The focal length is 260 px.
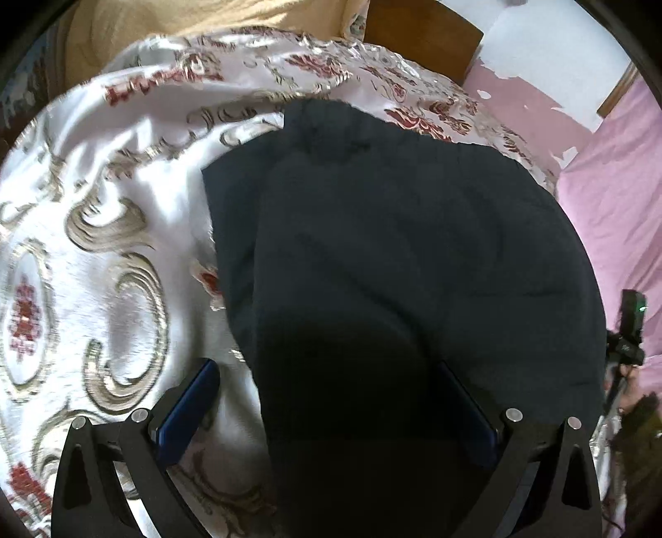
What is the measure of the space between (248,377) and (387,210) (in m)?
0.106

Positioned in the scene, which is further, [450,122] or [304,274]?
[450,122]

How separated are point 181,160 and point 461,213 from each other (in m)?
0.196

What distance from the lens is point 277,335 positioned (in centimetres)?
9.8

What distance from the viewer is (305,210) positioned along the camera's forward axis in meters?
0.116

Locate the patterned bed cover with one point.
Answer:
(104, 248)

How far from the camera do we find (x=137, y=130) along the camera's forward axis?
13.2cm

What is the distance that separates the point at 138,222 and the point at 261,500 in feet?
0.497

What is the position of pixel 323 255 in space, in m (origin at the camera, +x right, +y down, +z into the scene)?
(-0.001, -0.014, 0.108)

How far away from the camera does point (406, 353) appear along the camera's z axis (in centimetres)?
10.2

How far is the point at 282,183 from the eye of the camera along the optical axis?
0.123 meters

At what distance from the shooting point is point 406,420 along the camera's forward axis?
0.301 feet

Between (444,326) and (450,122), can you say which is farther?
(450,122)

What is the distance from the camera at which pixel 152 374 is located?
83mm

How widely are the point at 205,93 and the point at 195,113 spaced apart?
0.020m

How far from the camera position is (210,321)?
113mm

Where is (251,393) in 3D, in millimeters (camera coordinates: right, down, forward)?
(-34, 48, 106)

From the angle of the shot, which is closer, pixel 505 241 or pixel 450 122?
pixel 505 241
